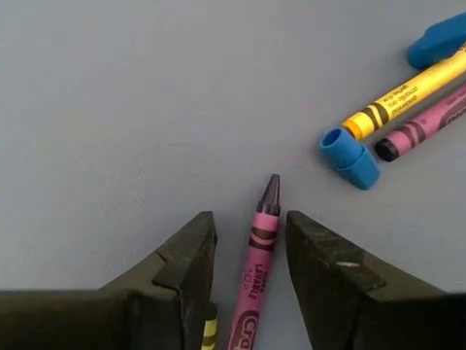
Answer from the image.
(1) If the photo were mistakenly rotated 180 degrees and then flipped top-to-bottom, which side of centre would the purple crayon at [419, 129] be on, left or right?
Solution: Left.
(2) A speaker who always confuses left and right asks for 'the right one' of the pink crayon at [262, 241] and the purple crayon at [419, 129] in this picture. Which do they actually want, the purple crayon at [419, 129] or the pink crayon at [262, 241]?
Solution: The pink crayon.
(3) Which arrow key, left or right, moves a cursor on this image from the pink crayon at [262, 241] toward the yellow crayon at [395, 102]?
Solution: Right.
(4) Should the gripper head left in the camera's view if it wants to get sideways closer to the yellow crayon at [395, 102]?
Solution: No.
(5) If you push the blue cap at [349, 156] toward the centre of the photo, on which side of it are you, left or right?
Solution: Right.
